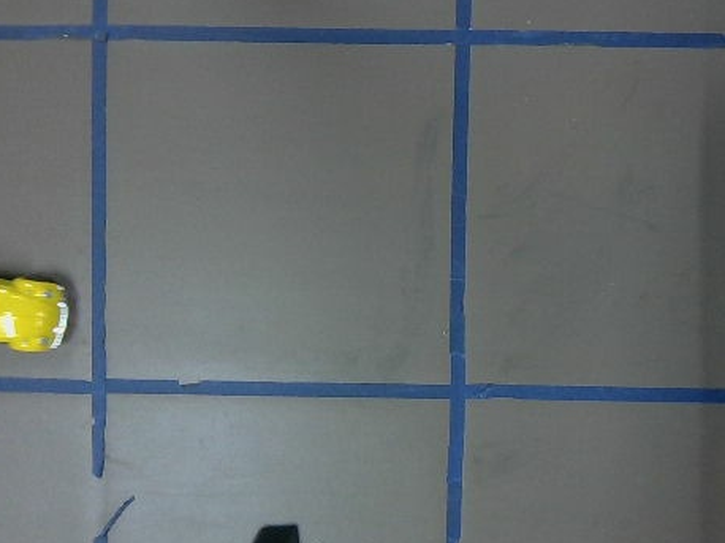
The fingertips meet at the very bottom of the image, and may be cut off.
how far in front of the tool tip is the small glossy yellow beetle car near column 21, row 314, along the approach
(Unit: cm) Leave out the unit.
32.6

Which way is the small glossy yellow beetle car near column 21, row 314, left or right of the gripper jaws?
left

